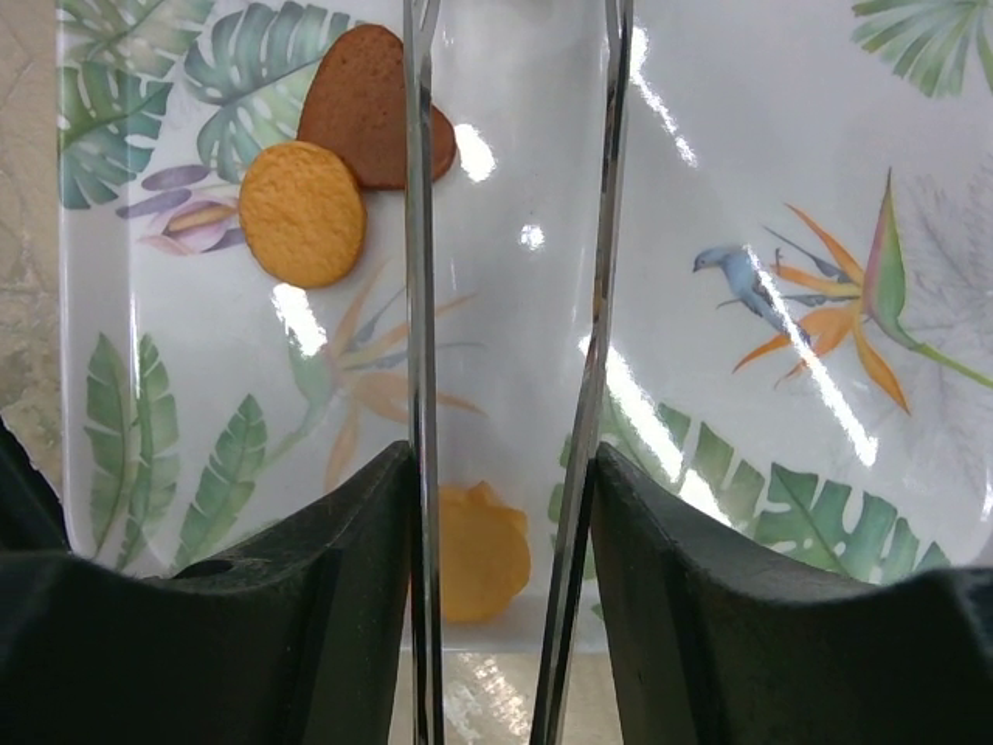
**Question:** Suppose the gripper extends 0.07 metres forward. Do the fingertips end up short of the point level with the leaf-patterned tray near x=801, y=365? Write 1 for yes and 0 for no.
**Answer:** 0

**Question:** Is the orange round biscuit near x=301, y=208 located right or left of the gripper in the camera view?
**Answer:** Left.

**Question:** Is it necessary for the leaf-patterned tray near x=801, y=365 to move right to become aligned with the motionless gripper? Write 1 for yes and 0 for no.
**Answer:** 0

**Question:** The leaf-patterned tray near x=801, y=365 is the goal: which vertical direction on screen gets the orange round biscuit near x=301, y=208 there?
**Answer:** Down.

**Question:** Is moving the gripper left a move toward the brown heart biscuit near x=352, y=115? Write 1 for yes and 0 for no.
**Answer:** 1

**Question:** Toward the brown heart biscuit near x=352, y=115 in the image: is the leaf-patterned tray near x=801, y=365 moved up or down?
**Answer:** Up.

